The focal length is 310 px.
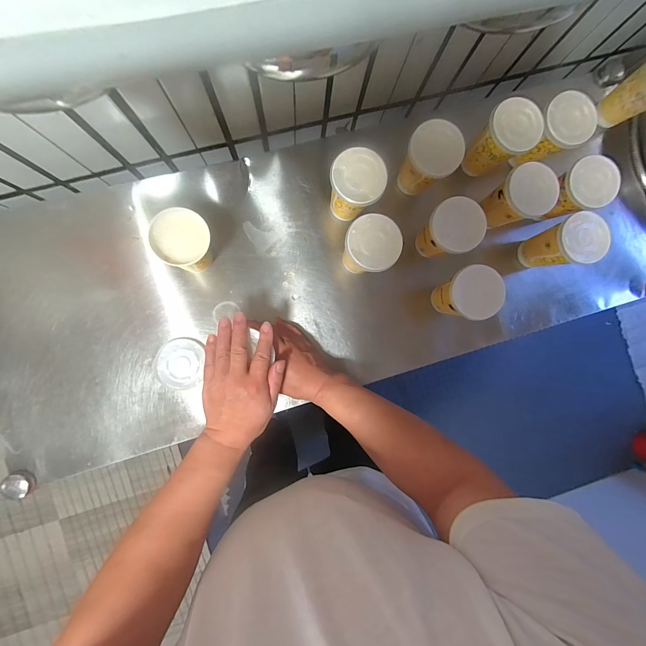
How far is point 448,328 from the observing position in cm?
53.9

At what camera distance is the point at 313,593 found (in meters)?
0.238

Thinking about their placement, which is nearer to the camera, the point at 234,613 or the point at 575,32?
the point at 234,613

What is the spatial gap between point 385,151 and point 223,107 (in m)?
0.325

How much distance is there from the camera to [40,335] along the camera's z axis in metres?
0.478

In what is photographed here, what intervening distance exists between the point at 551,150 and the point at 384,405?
473 millimetres

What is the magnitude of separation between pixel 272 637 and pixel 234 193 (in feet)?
2.049

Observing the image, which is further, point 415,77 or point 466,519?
point 415,77

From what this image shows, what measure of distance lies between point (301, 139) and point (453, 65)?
0.917 ft

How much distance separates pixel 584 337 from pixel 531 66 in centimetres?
133.9

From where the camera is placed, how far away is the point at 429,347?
0.542 m

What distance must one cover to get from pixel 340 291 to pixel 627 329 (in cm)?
152.3

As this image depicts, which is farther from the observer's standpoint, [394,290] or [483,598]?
[394,290]

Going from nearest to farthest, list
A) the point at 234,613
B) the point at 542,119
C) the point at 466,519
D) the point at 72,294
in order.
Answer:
the point at 234,613 < the point at 466,519 < the point at 542,119 < the point at 72,294

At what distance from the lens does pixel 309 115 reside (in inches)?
20.81

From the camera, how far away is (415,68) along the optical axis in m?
0.487

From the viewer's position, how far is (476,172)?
1.708 ft

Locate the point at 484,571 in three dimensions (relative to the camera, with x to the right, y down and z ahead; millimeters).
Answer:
(119, 183, 225)

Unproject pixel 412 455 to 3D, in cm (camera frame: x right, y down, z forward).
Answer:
(10.6, 15.8, 36.3)

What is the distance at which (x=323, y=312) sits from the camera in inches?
20.73

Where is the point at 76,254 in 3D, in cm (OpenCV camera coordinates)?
(-39.7, -11.1, 49.2)

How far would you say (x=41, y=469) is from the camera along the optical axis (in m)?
0.473

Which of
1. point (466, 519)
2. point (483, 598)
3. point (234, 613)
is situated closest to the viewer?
point (483, 598)
